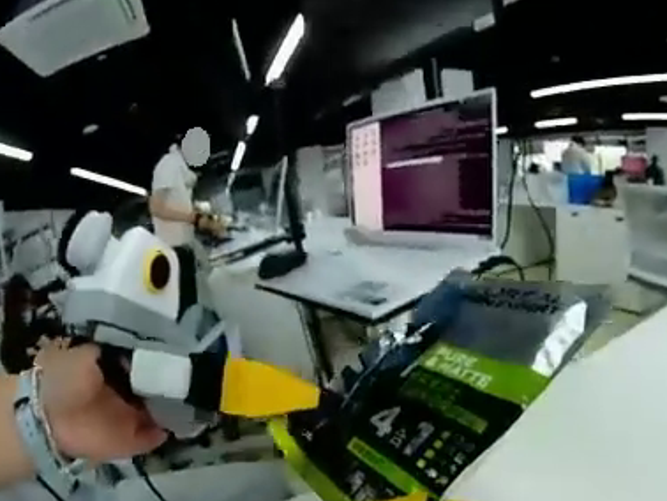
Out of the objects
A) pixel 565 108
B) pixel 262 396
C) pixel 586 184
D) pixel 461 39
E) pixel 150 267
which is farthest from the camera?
pixel 565 108

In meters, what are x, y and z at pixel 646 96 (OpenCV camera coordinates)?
(3.613, -2.252, 3.196)

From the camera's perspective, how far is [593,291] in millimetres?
144

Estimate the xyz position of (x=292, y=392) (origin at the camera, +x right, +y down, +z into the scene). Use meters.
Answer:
(-0.021, 0.064, 0.165)

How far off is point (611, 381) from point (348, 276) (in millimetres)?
382

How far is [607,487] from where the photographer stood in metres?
0.194

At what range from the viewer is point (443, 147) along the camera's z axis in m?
0.560

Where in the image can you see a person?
[175,187]

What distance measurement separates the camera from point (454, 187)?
0.555 meters

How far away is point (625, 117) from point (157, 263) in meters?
5.293

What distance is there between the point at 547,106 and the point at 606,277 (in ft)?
10.531

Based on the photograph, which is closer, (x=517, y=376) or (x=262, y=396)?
(x=517, y=376)

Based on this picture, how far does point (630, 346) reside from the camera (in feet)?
1.302

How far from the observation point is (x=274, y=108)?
125.5 centimetres

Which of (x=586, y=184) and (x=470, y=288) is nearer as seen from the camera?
(x=470, y=288)

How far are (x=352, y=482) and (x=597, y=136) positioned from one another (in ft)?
17.396

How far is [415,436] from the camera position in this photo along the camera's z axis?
0.432 ft

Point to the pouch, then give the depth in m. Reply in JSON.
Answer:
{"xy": [452, 380], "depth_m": 0.144}

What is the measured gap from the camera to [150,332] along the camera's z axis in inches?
8.77
